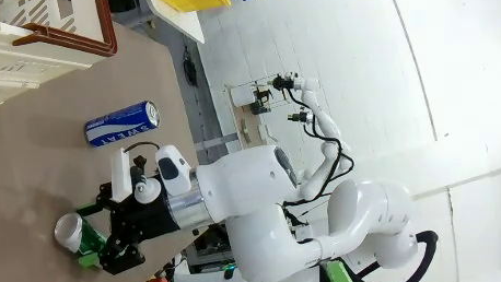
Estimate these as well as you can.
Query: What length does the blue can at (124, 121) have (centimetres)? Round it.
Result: 14 cm
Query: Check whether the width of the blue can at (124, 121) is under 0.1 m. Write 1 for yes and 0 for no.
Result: 1
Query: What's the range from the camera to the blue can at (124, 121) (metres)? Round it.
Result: 0.69 m
